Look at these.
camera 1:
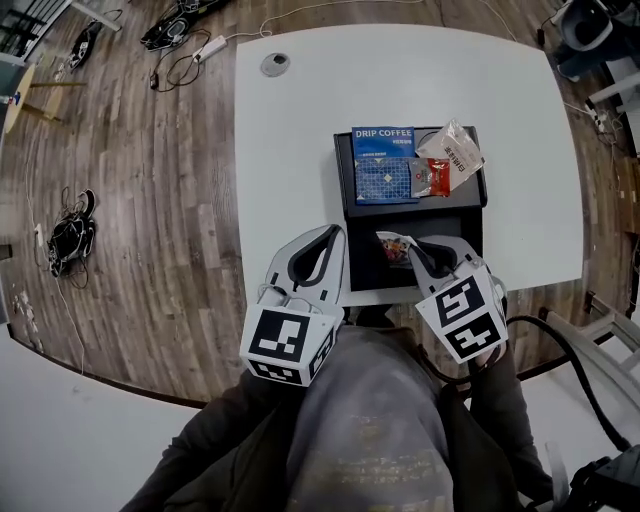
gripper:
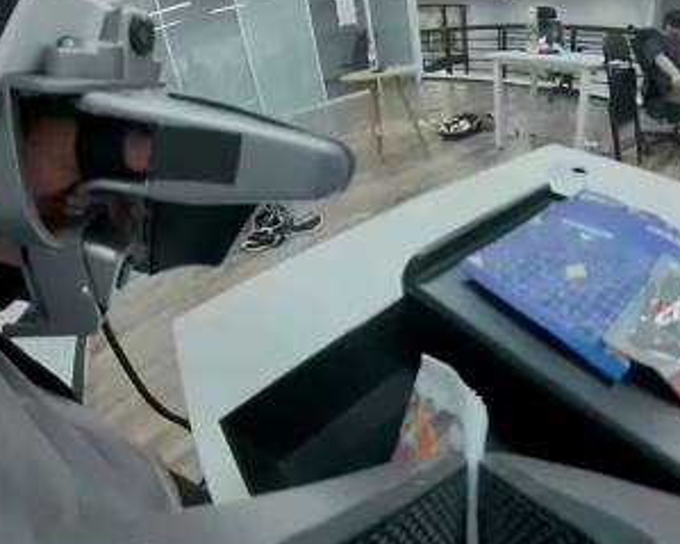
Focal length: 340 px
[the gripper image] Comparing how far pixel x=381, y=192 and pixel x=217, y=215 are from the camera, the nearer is pixel x=217, y=215.
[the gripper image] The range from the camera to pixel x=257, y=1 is 14 ft.
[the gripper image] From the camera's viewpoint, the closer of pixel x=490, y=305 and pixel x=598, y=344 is pixel x=598, y=344.
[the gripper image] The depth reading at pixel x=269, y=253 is 7 ft.
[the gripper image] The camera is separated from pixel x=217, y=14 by 14 ft.
